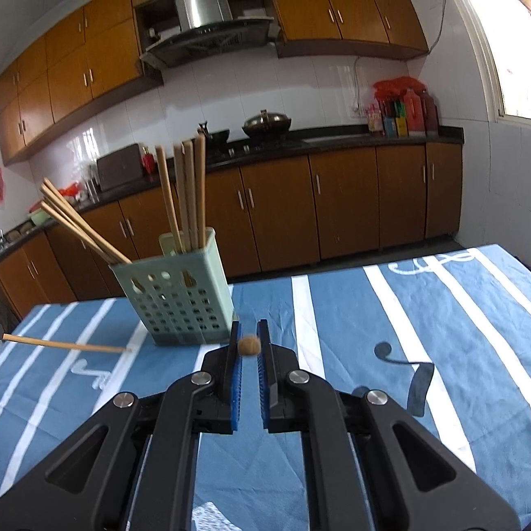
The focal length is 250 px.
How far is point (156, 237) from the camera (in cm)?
149.6
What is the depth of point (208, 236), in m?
0.29
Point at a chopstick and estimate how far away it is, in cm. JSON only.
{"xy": [115, 349], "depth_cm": 35.6}
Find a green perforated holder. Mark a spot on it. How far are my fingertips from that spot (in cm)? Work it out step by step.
Where the fingertips would meet: at (252, 335), depth ≈ 12.9 cm
Green perforated holder: at (179, 295), depth ≈ 30.0 cm
Ahead = object depth − fingertip depth = 30.0 − 12.9 = 17.1 cm
Right of the fingertips ≈ -8.8 cm
Down from the fingertips ≈ 0.1 cm
Total distance = √(ahead² + right² + down²) = √(17.1² + (-8.8)² + 0.1²) = 19.2 cm
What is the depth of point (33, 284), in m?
1.29
